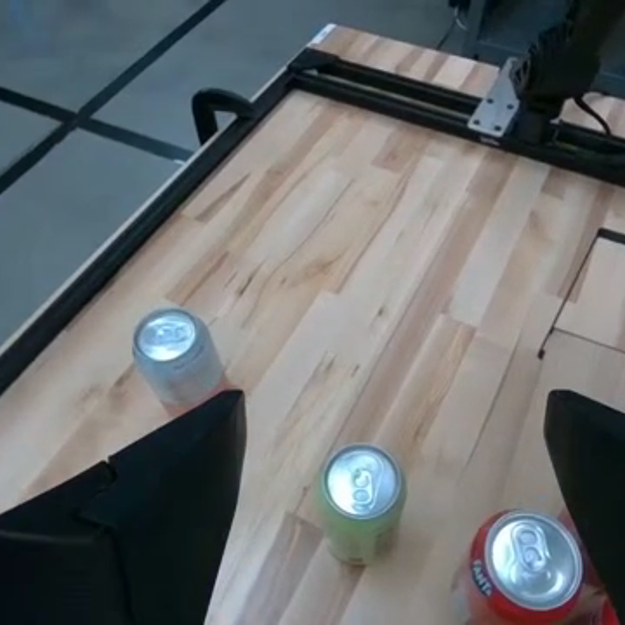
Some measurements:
Q1. Is the fingertip distance to the green can shorter than 60 centimeters?
(a) Yes (b) No
A1. a

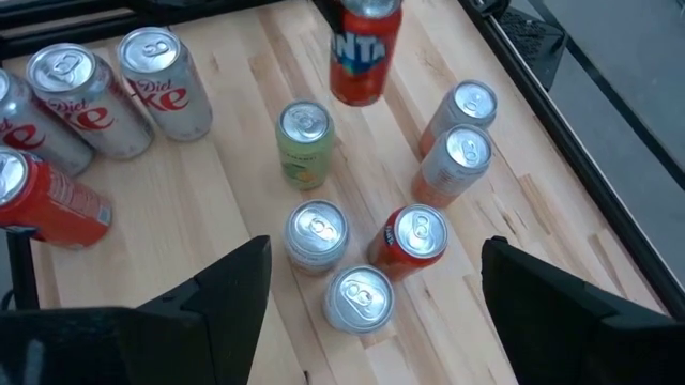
Q2. Is the fingertip distance to the silver-topped can at (x=360, y=294) shorter than 34 centimeters?
(a) No (b) Yes
A2. b

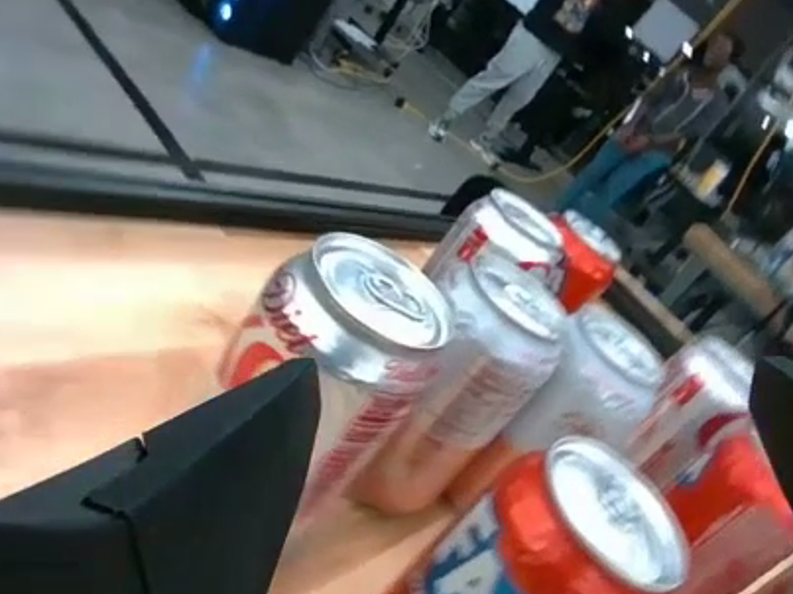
Q3. Is the fingertip distance to the silver can at (x=504, y=227) shorter than 50 centimeters?
(a) No (b) Yes
A3. b

